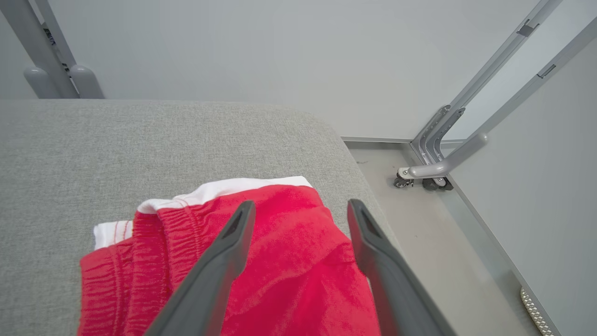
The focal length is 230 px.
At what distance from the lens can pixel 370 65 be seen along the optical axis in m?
0.56

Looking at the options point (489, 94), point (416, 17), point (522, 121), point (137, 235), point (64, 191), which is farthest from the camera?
point (489, 94)

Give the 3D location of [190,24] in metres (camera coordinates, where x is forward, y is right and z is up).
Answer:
(0.413, -0.197, 0.297)

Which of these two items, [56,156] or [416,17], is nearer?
[56,156]

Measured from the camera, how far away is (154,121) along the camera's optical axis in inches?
9.39

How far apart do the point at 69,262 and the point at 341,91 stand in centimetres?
61.9

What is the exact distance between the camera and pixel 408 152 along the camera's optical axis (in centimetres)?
92.2

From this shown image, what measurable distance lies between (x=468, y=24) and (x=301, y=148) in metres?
0.58

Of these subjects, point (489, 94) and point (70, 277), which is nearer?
point (70, 277)

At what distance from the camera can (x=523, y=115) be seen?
57.0cm

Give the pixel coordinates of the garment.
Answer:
(279,261)

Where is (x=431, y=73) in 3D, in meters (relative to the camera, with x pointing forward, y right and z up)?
(0.623, 0.366, 0.313)

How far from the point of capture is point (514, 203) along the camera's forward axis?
2.009 feet

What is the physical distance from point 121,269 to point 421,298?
145 mm

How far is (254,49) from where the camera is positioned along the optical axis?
1.561 feet

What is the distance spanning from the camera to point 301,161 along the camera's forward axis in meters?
0.26

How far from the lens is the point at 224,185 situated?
171 mm

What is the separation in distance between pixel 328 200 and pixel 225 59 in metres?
0.42
